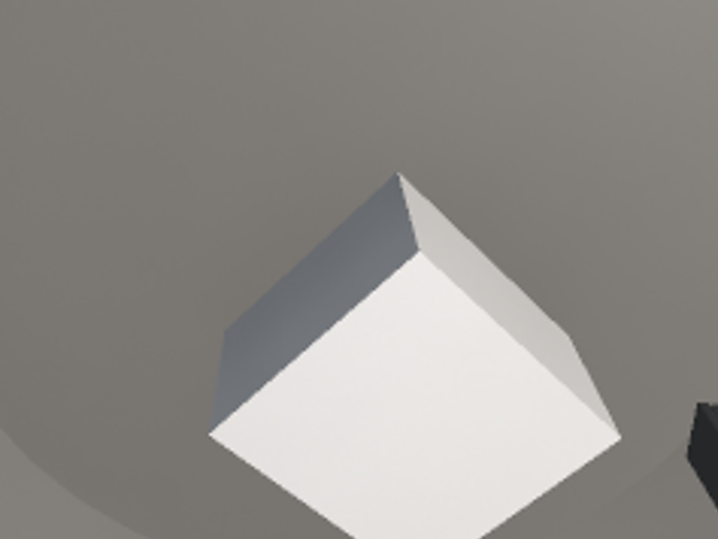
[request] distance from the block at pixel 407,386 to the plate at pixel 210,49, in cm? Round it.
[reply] 5 centimetres.
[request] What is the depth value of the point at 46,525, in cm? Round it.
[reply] 15 centimetres.
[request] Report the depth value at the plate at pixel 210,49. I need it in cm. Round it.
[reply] 12 centimetres.
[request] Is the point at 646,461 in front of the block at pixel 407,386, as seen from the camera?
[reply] No.
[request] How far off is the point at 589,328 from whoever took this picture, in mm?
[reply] 142 millimetres.
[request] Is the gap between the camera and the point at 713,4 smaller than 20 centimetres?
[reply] Yes.
